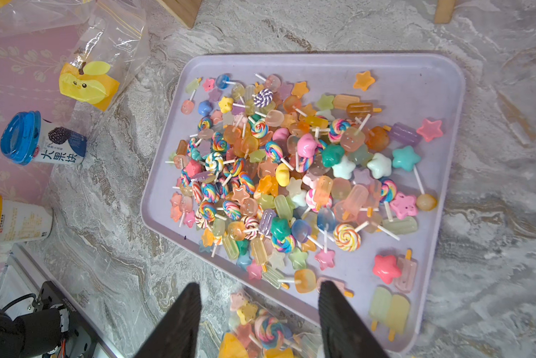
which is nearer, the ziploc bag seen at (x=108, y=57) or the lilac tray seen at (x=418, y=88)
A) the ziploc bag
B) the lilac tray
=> B)
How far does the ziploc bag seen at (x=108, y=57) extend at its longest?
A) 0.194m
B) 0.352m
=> A)
